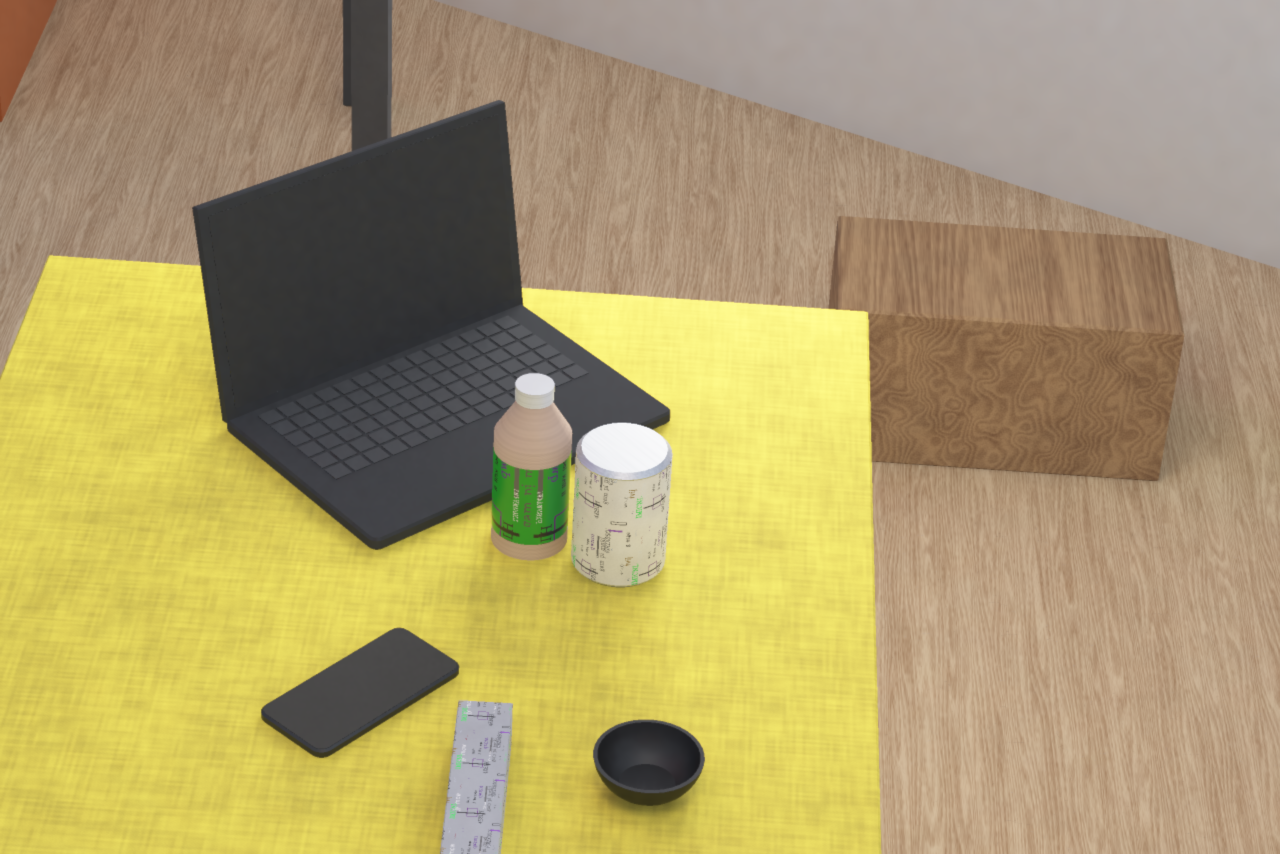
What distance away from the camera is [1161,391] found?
4.02 metres

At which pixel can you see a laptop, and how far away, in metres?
[389, 327], 2.605 metres

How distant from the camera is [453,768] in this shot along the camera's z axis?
2143mm

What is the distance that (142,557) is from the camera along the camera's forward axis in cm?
238.7

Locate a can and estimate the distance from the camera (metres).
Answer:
[621, 504], 2.336 metres

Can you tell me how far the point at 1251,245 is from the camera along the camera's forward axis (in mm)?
4588

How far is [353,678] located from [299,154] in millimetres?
2541

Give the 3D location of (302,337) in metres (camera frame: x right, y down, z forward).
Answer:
(-0.280, -0.074, 2.547)

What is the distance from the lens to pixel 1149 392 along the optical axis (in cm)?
402.6

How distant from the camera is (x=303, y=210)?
8.225 ft

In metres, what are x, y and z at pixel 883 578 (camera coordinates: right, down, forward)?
(0.310, 0.193, 3.903)

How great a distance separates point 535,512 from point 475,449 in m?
0.14

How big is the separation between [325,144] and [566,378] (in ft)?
7.29

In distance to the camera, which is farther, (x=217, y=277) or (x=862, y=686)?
(x=217, y=277)

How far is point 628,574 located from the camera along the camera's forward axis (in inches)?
93.51

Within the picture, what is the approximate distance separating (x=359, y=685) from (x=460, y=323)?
1.600 feet

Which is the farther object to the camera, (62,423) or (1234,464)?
(1234,464)

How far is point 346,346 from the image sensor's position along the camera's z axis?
258.0 centimetres

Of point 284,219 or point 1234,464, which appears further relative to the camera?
point 1234,464
